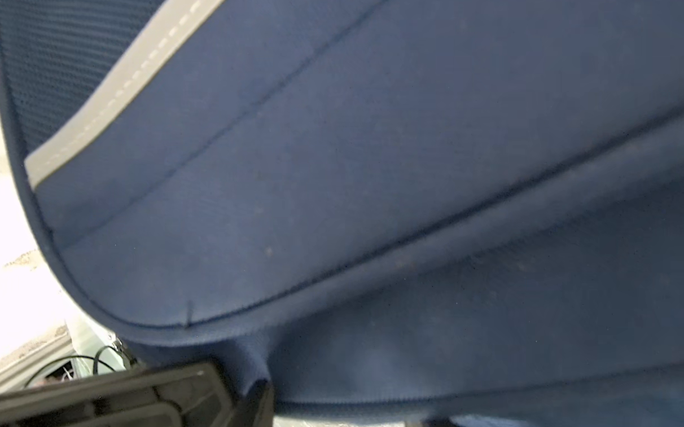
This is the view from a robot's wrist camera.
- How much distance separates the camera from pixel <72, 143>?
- 92 millimetres
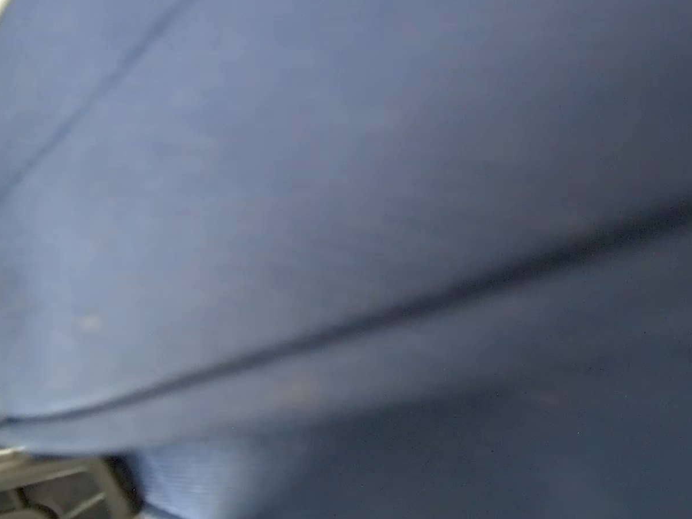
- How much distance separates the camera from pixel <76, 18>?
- 50 millimetres
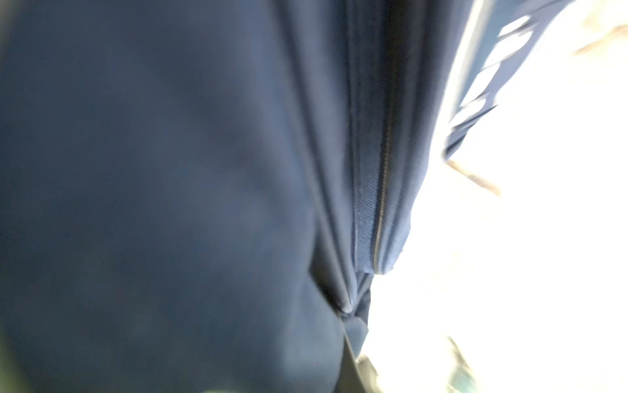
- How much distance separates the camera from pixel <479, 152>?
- 531 millimetres
